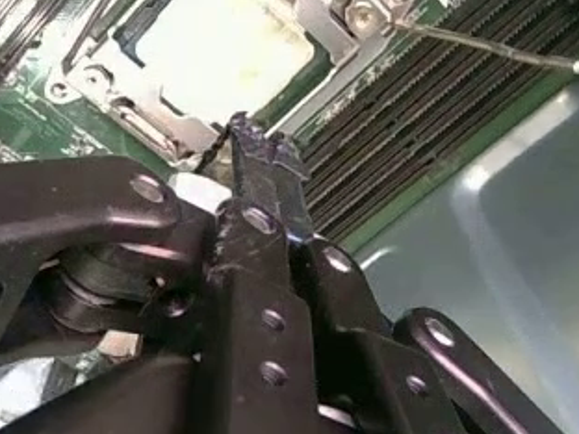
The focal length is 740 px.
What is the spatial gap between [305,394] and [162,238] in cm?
3.6

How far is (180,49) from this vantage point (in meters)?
0.217

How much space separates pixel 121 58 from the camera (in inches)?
8.56

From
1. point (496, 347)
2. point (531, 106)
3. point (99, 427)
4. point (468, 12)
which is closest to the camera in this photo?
point (99, 427)

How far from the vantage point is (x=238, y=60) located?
0.726 ft

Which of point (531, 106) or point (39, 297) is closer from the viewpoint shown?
point (39, 297)

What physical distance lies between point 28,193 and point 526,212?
0.577 feet

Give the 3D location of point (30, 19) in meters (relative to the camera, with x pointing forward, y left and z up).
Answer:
(0.212, 0.077, 0.059)

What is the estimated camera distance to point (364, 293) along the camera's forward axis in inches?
4.82

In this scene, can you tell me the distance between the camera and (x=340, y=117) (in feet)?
0.797

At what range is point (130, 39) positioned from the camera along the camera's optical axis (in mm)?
217

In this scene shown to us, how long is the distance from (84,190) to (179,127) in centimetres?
13.4

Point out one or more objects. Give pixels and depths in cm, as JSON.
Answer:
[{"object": "thin lever", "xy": [494, 49], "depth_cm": 23.3}]

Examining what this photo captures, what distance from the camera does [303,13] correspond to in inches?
8.51

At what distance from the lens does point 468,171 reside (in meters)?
0.259

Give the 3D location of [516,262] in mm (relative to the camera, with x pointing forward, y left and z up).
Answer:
(224, -66, -13)

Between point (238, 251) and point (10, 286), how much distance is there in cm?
3.5

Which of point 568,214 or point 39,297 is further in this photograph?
point 568,214
